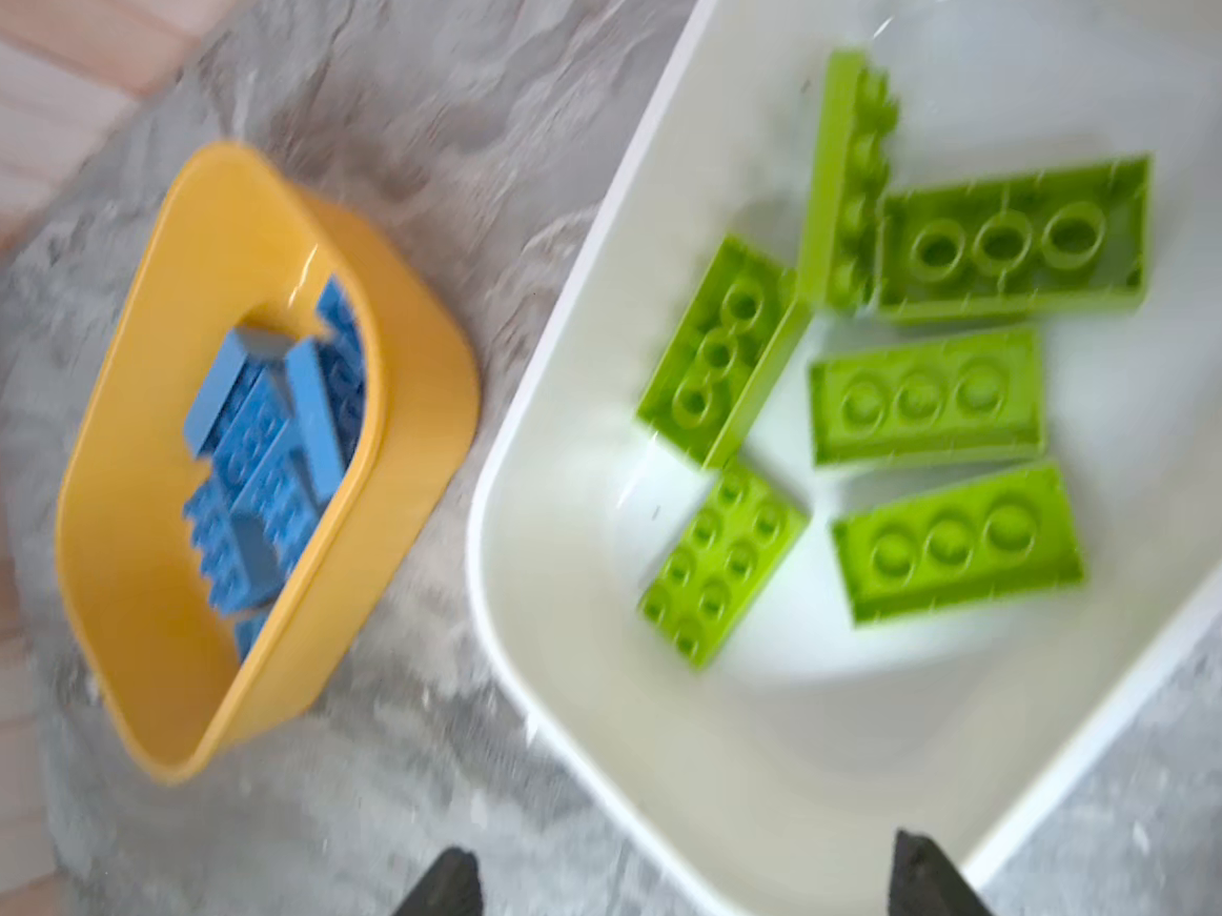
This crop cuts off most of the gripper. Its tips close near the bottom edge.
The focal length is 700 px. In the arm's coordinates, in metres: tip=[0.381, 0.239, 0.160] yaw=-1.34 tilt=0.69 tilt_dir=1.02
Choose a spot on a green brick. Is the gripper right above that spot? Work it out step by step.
Green brick: pixel (747, 527)
Where the gripper would land: (901, 652)
Gap right in the picture ≈ -0.048 m
Gap up in the picture ≈ 0.036 m
Picture right, in the arm's axes = (cos(yaw), sin(yaw)) = (cos(-1.34), sin(-1.34)) = (0.229, -0.973)
Picture up, in the arm's axes = (-sin(yaw), cos(yaw)) = (0.973, 0.229)
Move = gap right × picture right + gap up × picture up = -0.048 × (0.229, -0.973) + 0.036 × (0.973, 0.229) = (0.024, 0.055) m
Target = tip + move = (0.381, 0.239) + (0.024, 0.055) = (0.405, 0.294) m
Length of the move = √(0.024² + 0.055²) = 0.060 m
Lined up (within 0.02 m)? 0.060 ≥ 0.02, so no
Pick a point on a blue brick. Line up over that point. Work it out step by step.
Blue brick: pixel (256, 347)
Where the gripper would land: (901, 652)
Gap right in the picture ≈ -0.291 m
Gap up in the picture ≈ 0.111 m
Picture right, in the arm's axes = (cos(yaw), sin(yaw)) = (cos(-1.34), sin(-1.34)) = (0.229, -0.973)
Picture up, in the arm's axes = (-sin(yaw), cos(yaw)) = (0.973, 0.229)
Move = gap right × picture right + gap up × picture up = -0.291 × (0.229, -0.973) + 0.111 × (0.973, 0.229) = (0.041, 0.309) m
Target = tip + move = (0.381, 0.239) + (0.041, 0.309) = (0.422, 0.548) m
Length of the move = √(0.041² + 0.309²) = 0.312 m
Lined up to begin with (within 0.02 m)? 0.312 ≥ 0.02, so no
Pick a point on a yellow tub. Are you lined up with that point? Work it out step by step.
Yellow tub: pixel (249, 246)
Where the gripper would land: (901, 652)
Gap right in the picture ≈ -0.286 m
Gap up in the picture ≈ 0.154 m
Picture right, in the arm's axes = (cos(yaw), sin(yaw)) = (cos(-1.34), sin(-1.34)) = (0.229, -0.973)
Picture up, in the arm's axes = (-sin(yaw), cos(yaw)) = (0.973, 0.229)
Move = gap right × picture right + gap up × picture up = -0.286 × (0.229, -0.973) + 0.154 × (0.973, 0.229) = (0.084, 0.314) m
Target = tip + move = (0.381, 0.239) + (0.084, 0.314) = (0.465, 0.553) m
Length of the move = √(0.084² + 0.314²) = 0.325 m
Lined up (within 0.02 m)? 0.325 ≥ 0.02, so no
